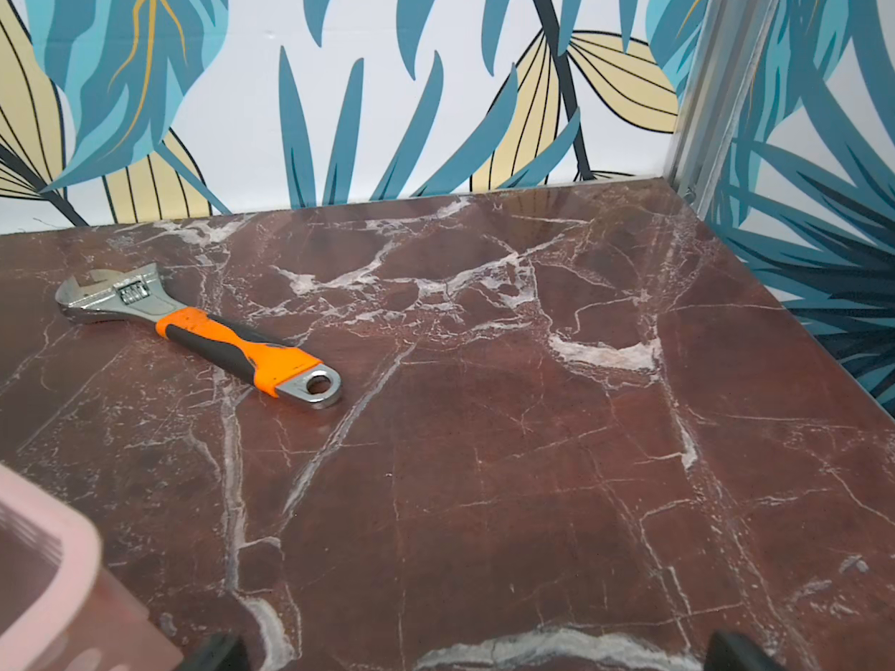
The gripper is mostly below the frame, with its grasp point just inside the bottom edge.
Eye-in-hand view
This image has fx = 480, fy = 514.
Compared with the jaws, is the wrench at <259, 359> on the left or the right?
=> Left
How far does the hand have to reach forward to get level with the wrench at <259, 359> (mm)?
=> 168 millimeters
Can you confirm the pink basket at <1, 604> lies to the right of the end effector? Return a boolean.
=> False
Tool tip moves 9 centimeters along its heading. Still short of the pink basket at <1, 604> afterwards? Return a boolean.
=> False
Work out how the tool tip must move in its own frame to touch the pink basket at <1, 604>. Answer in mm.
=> 179 millimeters to the left, 64 millimeters down, 63 millimeters forward
